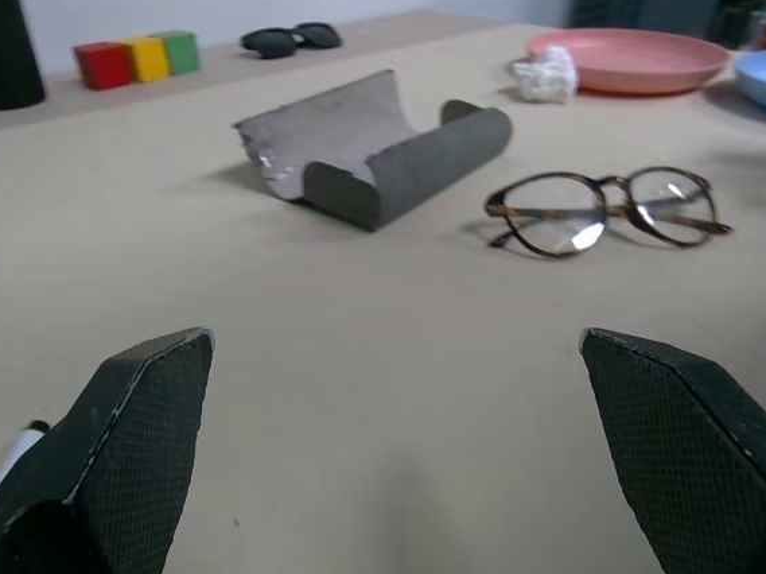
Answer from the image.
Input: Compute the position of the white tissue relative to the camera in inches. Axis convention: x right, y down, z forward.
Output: 7.1, -7.7, 18.5
